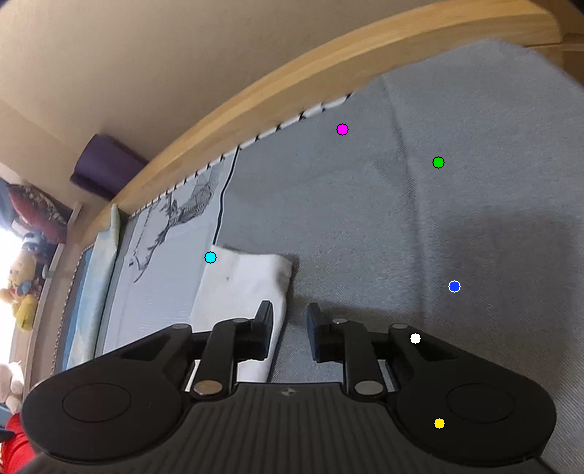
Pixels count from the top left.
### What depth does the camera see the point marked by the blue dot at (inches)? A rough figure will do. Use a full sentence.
In camera coordinates, the point marked by the blue dot has a depth of 4 in.

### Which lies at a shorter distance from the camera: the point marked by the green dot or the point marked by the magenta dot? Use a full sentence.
Weighing the point marked by the green dot against the point marked by the magenta dot for camera distance, the nearer is the point marked by the green dot.

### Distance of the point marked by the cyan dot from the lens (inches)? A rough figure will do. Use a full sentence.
The camera is separated from the point marked by the cyan dot by 9 in.

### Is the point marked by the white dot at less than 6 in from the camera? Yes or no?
yes

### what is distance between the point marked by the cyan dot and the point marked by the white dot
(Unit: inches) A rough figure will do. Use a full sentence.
The straight-line distance between the point marked by the cyan dot and the point marked by the white dot is 7 in.

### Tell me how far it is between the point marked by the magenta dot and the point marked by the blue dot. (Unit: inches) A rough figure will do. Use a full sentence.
The distance from the point marked by the magenta dot to the point marked by the blue dot is 6 in.

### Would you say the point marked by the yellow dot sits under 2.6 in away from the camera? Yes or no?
yes

